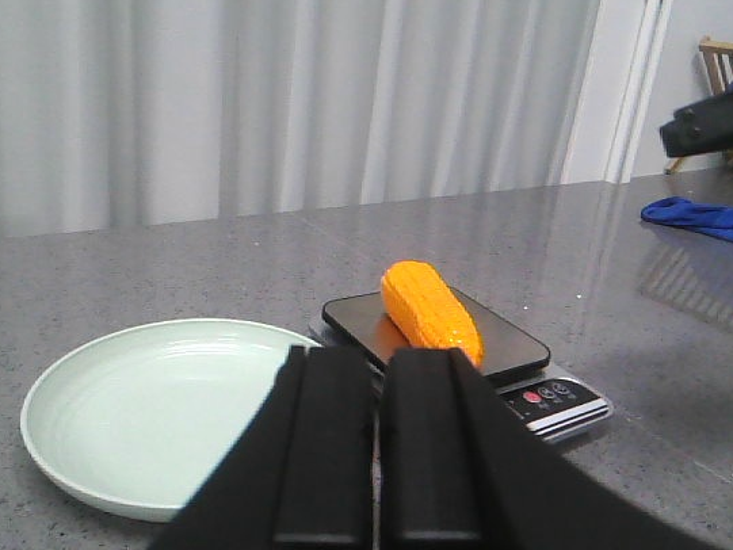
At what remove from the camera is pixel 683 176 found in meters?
1.327

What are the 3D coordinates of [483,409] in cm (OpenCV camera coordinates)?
(1.6, 1.8, 9.2)

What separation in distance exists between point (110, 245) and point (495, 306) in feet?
1.310

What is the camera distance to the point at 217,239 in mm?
748

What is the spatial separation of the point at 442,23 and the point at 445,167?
202 mm

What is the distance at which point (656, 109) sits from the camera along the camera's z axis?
1.211 meters

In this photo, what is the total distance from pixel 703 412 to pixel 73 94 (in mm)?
631

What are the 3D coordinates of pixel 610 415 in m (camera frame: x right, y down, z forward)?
(0.165, 0.095, 0.455)

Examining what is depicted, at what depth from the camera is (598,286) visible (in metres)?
0.726

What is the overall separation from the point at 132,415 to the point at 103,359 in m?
0.055

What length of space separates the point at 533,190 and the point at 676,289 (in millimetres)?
403

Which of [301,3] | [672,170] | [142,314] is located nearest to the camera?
[142,314]

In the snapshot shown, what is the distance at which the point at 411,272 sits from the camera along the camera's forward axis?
0.508 meters

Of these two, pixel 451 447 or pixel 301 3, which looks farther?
pixel 301 3

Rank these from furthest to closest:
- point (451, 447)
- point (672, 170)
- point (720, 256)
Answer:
point (672, 170) > point (720, 256) > point (451, 447)

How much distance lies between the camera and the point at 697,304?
0.708 m

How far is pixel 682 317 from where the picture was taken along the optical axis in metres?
0.669

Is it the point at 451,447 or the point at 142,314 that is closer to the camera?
the point at 451,447

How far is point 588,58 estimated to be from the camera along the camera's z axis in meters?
1.074

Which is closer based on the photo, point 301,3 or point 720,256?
point 301,3

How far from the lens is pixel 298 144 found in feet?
2.630

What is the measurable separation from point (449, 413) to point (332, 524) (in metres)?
0.029

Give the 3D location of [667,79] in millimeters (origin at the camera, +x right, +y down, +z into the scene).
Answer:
(551, -359, 1196)
